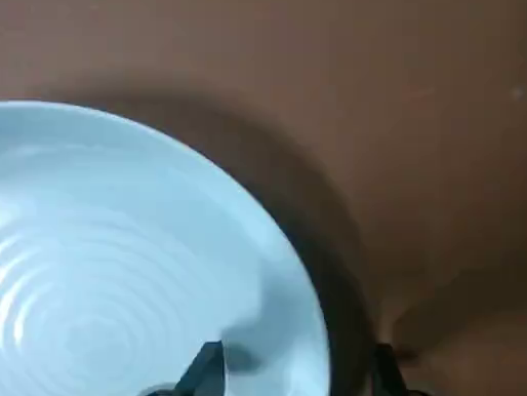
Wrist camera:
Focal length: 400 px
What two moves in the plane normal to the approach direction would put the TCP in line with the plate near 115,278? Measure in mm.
67 mm left; 33 mm up
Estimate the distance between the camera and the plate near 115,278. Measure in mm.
approximately 145 mm
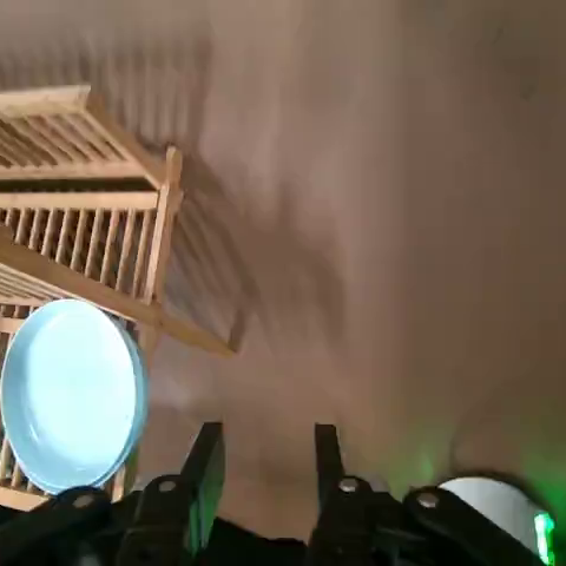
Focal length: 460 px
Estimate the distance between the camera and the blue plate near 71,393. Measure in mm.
approximately 489 mm
